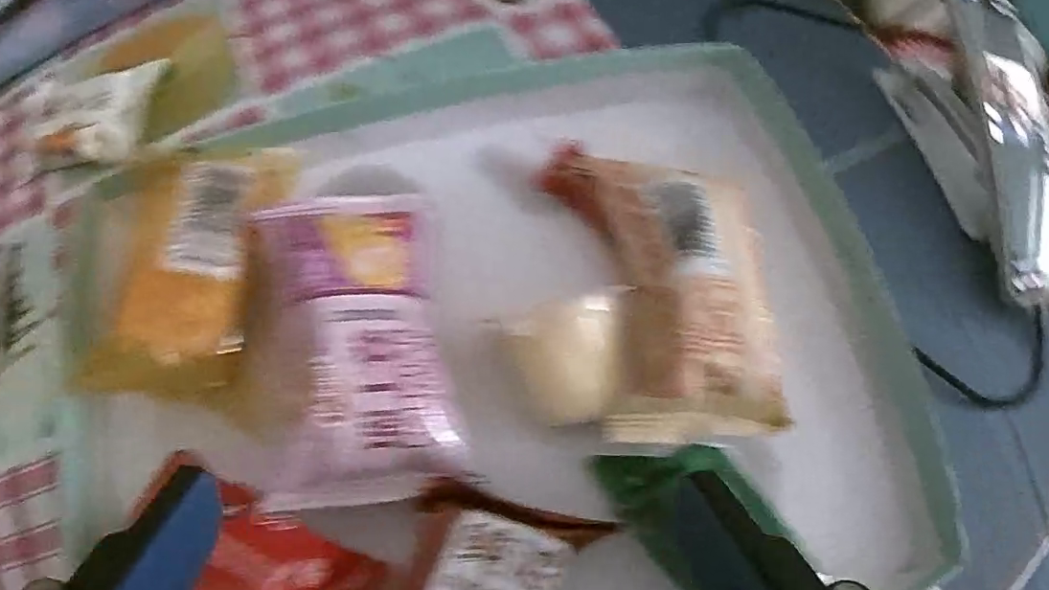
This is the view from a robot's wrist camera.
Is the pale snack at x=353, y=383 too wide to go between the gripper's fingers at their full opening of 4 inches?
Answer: no
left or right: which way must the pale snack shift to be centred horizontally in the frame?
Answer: right
